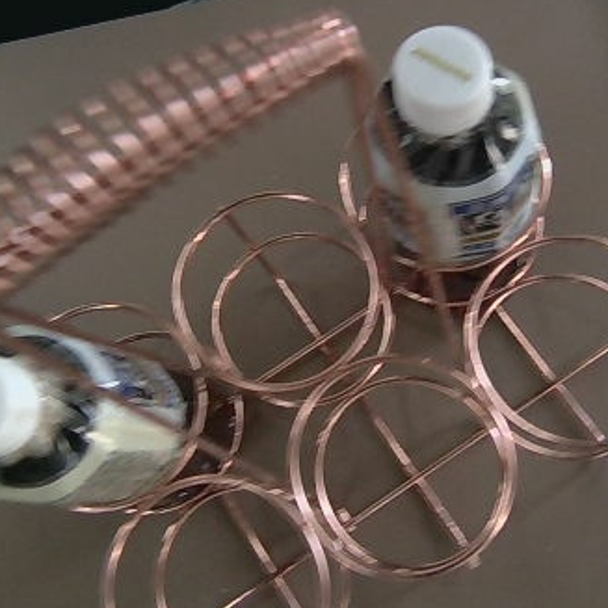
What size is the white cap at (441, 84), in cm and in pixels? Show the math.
Real span ≈ 3.4 cm
Opposite edges: (441, 26), (441, 136)
Span in pixels = 136 - 26 = 110 px
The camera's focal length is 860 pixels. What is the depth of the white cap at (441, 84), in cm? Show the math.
Depth = focal length × real span / span in pixels = 860 × 3.4 / 110 = 26.6 cm
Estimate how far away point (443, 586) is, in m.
0.425
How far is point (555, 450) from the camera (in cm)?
43.6
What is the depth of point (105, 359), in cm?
32.3
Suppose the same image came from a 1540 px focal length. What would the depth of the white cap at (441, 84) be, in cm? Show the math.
Depth = focal length × real span / span in pixels = 1540 × 3.4 / 110 = 47.6 cm
